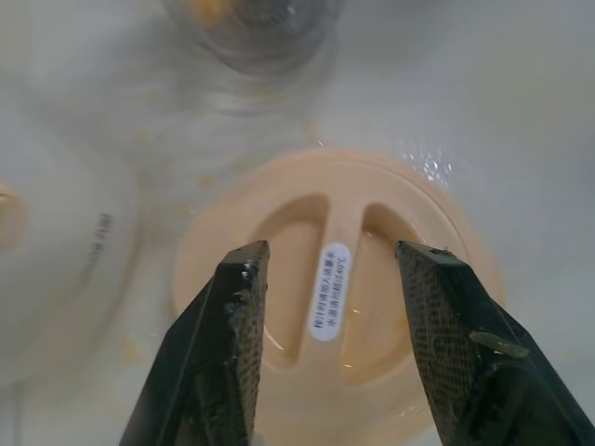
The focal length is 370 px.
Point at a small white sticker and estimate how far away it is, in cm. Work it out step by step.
Pixel: (331, 285)
Edge pixels: (321, 340), (338, 244)
Size in the image = sqrt((338 - 321)**2 + (340 - 244)**2) = 97 px
Physical size ~ 3.7 cm
Distance from the camera = focal length * physical size / size in the image = 370 * 3.7 / 97 = 14.1 cm
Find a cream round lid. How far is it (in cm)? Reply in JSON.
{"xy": [331, 209], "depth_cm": 14.8}
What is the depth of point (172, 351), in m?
0.06
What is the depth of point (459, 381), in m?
0.06
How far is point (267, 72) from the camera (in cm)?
19.4
